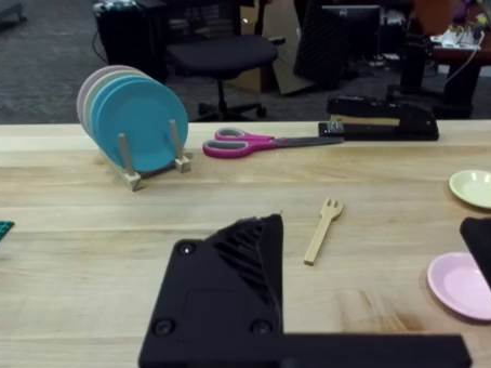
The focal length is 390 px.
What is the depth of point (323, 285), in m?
0.38
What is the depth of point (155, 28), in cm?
269.3
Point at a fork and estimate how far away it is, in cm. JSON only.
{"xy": [322, 230], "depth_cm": 43.6}
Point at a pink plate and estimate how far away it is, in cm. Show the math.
Position in the image: (463, 286)
Opposite edges: (441, 254), (477, 320)
Size in the image = √((477 - 441)² + (320 - 254)²) = 75 px
True size ≈ 7.3 cm
Depth = focal length × true size / size in the image = 390 × 7.3 / 75 = 38.0 cm
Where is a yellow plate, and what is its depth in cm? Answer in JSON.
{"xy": [482, 188], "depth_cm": 49.8}
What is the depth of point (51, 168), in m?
0.54
